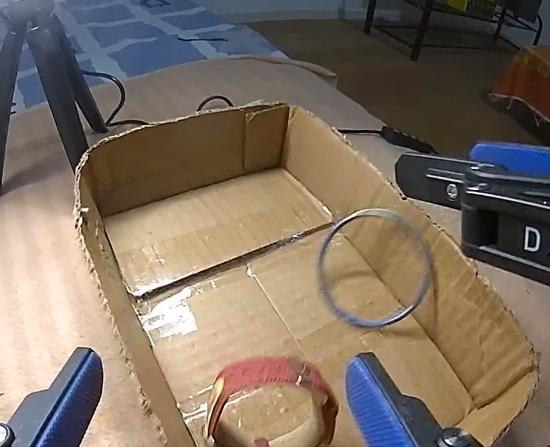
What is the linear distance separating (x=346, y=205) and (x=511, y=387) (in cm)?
16.7

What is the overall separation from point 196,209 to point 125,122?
155mm

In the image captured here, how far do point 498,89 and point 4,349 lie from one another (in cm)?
171.6

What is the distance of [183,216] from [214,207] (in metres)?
0.025

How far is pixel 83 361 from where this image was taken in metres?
0.095

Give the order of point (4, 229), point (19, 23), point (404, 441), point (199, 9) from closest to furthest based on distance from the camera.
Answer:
1. point (404, 441)
2. point (19, 23)
3. point (4, 229)
4. point (199, 9)

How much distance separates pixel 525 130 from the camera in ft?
4.356

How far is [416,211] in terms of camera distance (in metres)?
0.233

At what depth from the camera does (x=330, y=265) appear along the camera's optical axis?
0.268 metres

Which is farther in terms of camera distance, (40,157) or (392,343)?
(40,157)

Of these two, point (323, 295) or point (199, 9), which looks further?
point (199, 9)

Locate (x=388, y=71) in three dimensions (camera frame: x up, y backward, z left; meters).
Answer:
(0.603, -1.457, -0.464)

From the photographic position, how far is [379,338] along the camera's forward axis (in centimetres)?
23.1

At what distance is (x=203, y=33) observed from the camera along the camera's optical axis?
2.029 feet

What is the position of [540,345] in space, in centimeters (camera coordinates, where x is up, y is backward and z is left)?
(-8.9, -25.1, -21.3)

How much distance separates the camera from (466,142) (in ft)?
3.770

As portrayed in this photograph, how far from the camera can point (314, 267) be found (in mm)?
264

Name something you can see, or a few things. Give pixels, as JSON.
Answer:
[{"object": "shallow open cardboard box", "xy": [115, 297]}, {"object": "red fabric-strap watch", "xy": [270, 413]}, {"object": "thin metal bangle", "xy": [374, 268]}, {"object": "ring-light tripod", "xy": [56, 85]}]
